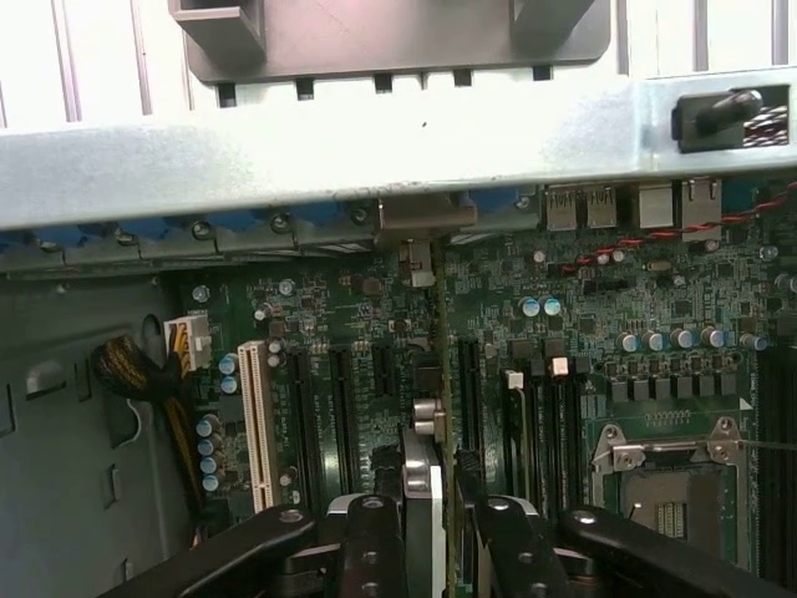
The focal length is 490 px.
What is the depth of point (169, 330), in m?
0.213
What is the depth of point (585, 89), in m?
0.081
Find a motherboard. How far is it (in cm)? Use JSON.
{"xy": [610, 345], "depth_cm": 23.4}
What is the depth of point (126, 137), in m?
0.082
